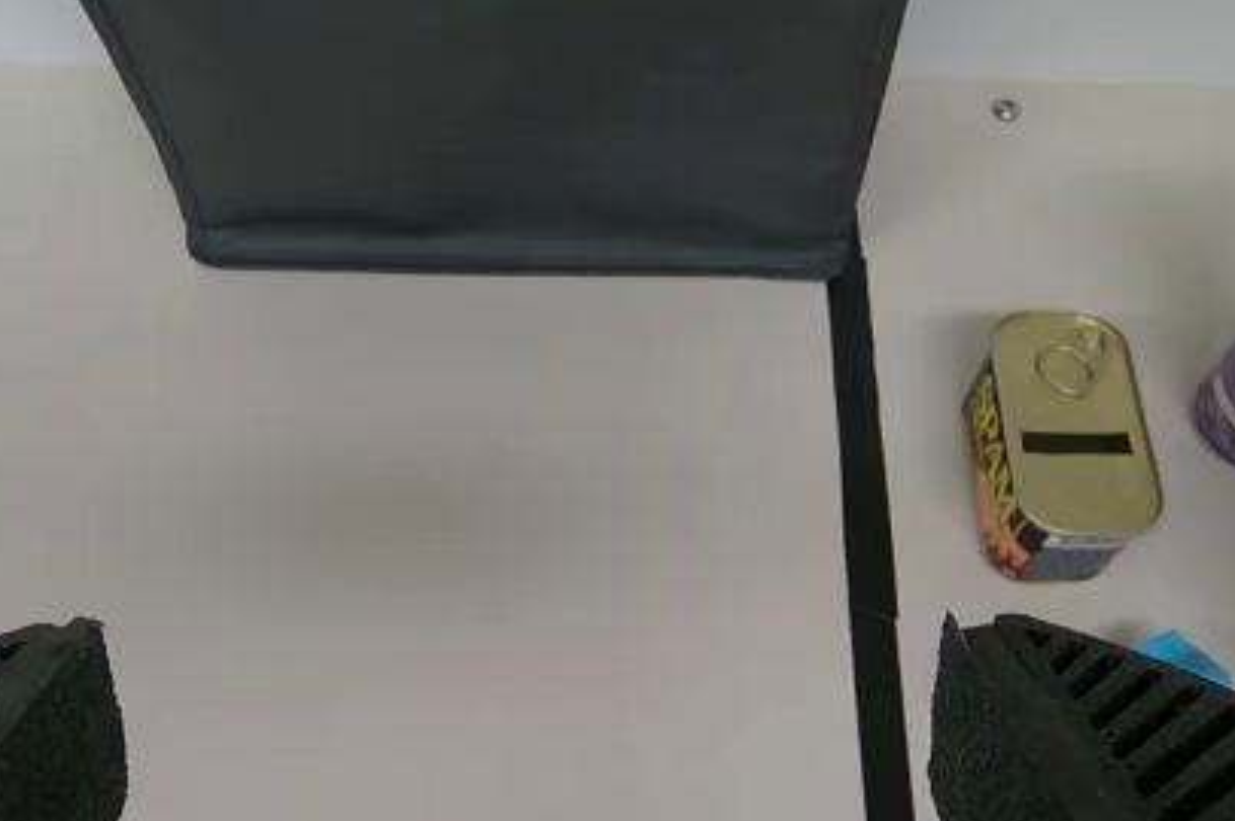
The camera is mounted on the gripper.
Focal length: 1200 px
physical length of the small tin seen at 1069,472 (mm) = 109
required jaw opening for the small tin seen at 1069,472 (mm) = 64
